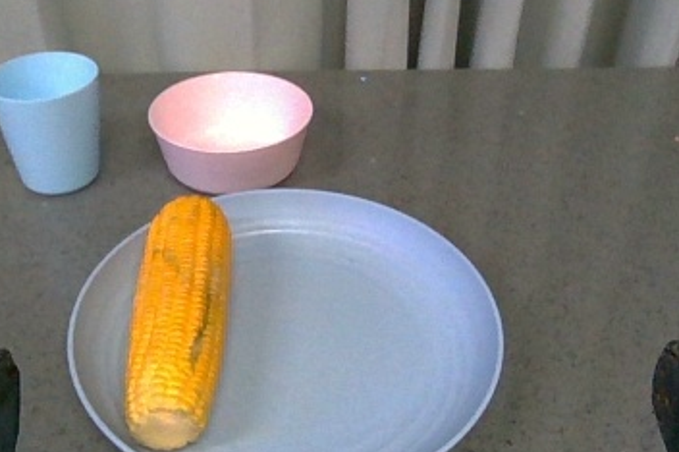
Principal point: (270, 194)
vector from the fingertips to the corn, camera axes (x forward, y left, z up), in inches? (10.5, 2.0, -1.7)
